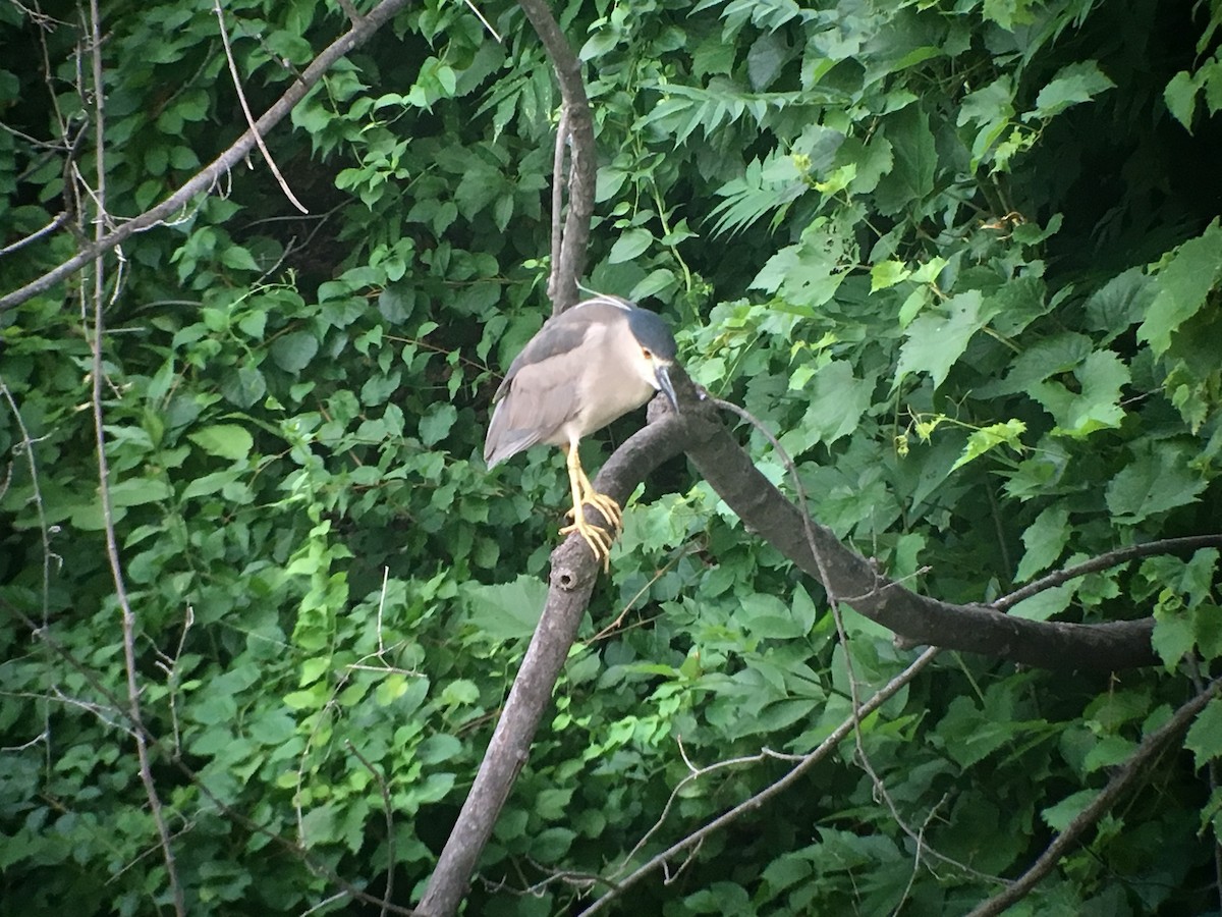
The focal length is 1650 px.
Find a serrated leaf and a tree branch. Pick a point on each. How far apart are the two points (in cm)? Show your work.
Serrated leaf: at (943, 336), depth ≈ 248.4 cm
Tree branch: at (881, 588), depth ≈ 229.9 cm
Offset in the image plane ≈ 38.5 cm
Depth offset = 248.4 − 229.9 = 18.5 cm
Total distance = √(offset in the image plane² + depth offset²) = √(38.5² + 18.5²) = 42.7 cm
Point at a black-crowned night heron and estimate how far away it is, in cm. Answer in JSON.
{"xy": [581, 393], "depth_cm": 257.9}
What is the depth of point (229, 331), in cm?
346.0
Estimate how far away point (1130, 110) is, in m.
2.677
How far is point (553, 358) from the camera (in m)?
2.631
